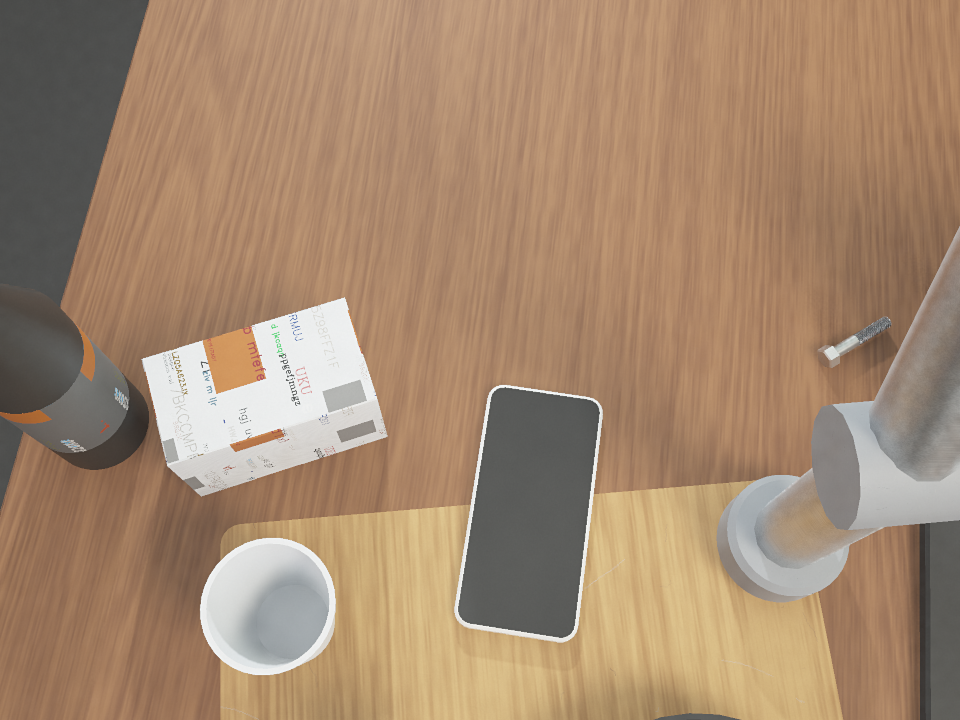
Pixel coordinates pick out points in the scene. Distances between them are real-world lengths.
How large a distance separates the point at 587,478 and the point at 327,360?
0.564 ft

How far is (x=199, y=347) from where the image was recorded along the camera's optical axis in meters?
0.575

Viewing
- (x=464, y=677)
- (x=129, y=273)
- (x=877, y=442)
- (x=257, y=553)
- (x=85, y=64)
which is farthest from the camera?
(x=85, y=64)

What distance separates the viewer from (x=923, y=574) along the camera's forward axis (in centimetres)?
60.3

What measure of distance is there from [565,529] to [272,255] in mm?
262

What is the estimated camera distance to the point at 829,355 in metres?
0.644

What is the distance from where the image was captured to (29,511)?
619mm

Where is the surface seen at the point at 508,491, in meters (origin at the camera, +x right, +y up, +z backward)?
(0.017, -0.079, -0.617)

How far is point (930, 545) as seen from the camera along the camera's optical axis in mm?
604

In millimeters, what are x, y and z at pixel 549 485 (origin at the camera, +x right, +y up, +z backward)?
(42, -75, -618)

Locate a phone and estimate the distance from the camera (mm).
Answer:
[530, 514], 612 mm

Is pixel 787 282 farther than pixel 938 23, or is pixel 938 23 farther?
pixel 938 23

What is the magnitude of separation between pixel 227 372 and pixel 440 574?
0.171m

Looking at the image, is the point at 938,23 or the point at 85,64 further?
the point at 85,64

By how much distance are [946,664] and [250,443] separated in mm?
409

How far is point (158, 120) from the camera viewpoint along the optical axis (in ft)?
2.341

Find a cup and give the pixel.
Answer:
(268,607)

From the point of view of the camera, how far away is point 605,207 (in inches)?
27.28

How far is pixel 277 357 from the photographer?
1.880ft
